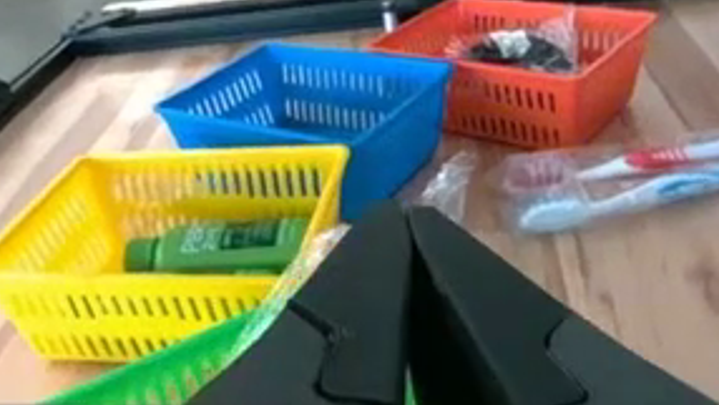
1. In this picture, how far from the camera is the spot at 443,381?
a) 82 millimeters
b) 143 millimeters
a) 82 millimeters
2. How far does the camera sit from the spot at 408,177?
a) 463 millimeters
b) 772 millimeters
a) 463 millimeters
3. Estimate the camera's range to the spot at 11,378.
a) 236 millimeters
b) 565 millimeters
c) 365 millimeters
c) 365 millimeters
